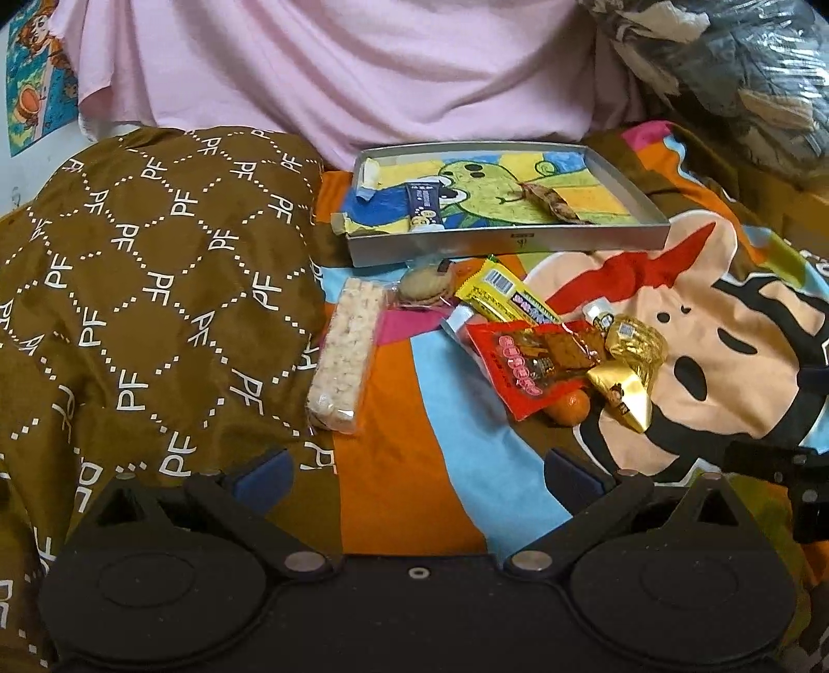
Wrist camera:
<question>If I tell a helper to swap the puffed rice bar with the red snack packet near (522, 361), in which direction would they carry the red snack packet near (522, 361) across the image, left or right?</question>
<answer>left</answer>
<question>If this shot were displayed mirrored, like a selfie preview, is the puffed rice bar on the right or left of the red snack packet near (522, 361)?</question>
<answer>right</answer>
